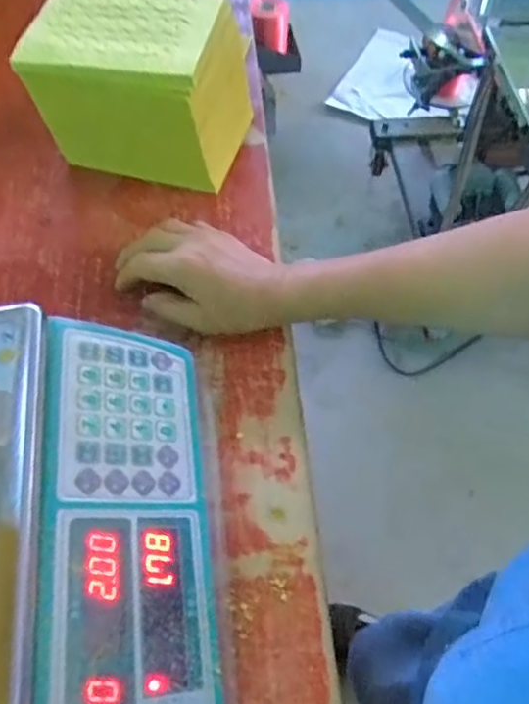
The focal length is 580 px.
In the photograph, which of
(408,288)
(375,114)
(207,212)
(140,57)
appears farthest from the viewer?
(375,114)

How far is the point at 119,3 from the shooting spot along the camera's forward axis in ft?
1.660

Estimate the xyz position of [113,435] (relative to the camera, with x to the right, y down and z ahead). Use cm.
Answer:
(-9.6, 5.3, 37.1)

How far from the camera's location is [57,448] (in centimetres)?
34.8

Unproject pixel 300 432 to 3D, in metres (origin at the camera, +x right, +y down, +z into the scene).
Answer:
(0.027, 0.061, 0.443)

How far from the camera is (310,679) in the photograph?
14.16 inches

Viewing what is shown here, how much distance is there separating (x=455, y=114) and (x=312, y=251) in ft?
1.756

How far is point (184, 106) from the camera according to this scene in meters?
0.471

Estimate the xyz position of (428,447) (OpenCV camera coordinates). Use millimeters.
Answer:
(353, 206, 1263)

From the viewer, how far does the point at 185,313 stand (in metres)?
0.461

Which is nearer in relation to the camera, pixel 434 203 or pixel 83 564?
pixel 83 564

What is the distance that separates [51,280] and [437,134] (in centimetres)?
136.6

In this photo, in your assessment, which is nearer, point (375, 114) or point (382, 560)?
point (382, 560)

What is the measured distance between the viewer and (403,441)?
126.0 centimetres

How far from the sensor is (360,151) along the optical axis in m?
1.725

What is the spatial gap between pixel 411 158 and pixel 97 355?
1.388 metres

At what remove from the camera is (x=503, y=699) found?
0.745ft

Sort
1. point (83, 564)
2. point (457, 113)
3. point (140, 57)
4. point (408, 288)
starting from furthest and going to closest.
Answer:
point (457, 113) → point (140, 57) → point (408, 288) → point (83, 564)

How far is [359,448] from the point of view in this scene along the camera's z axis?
1.270 metres

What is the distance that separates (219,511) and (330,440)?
2.907 ft

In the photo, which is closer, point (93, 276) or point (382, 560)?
point (93, 276)

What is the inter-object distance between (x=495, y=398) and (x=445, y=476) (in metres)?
0.198

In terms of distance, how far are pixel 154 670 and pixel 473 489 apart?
3.512 feet
